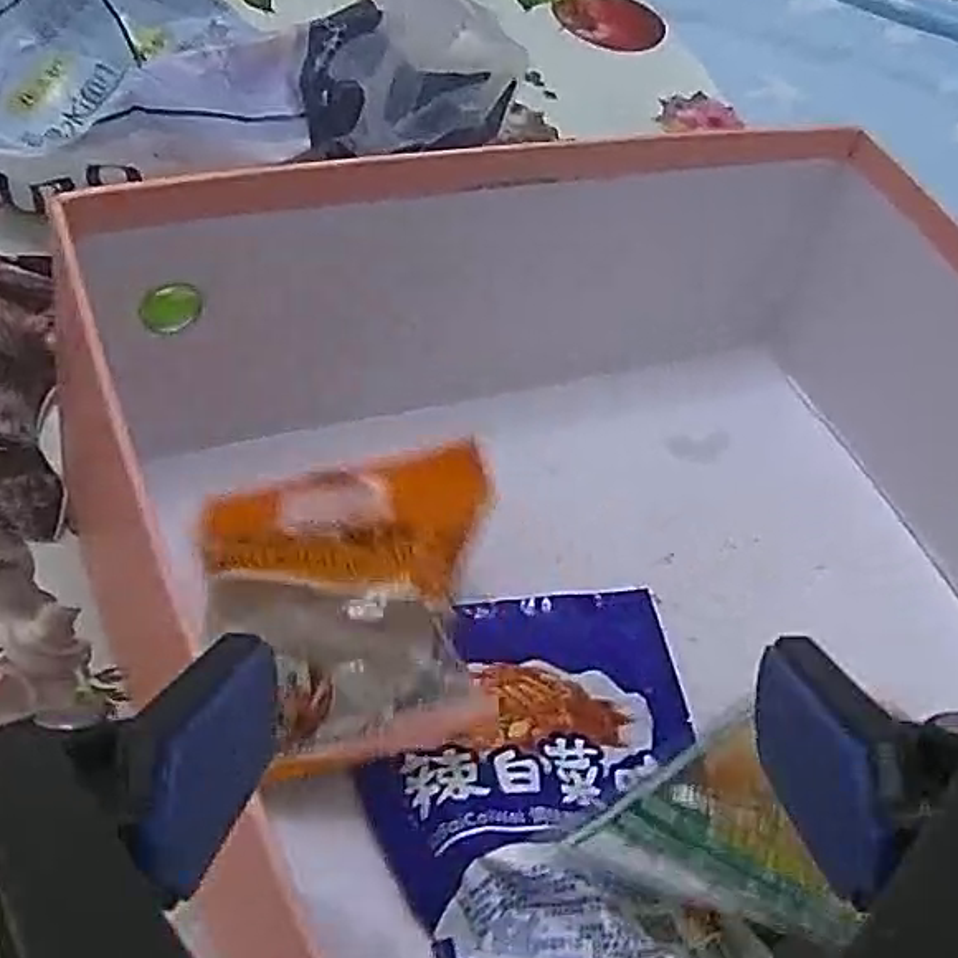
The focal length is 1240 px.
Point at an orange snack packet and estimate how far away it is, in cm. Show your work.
Pixel: (334, 564)
Edges: (331, 469), (391, 752)
Size in pixels = √((391 − 331)² + (752 − 469)²) = 289 px
Actual size ≈ 8.4 cm
Depth = focal length × actual size / size in pixels = 1240 × 8.4 / 289 = 36.0 cm
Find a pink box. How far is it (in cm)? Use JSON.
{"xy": [747, 385], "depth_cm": 52.0}
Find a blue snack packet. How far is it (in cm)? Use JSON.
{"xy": [582, 682], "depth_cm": 39.2}
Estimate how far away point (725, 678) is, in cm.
41.2
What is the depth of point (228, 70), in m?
0.453
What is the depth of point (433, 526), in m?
0.356
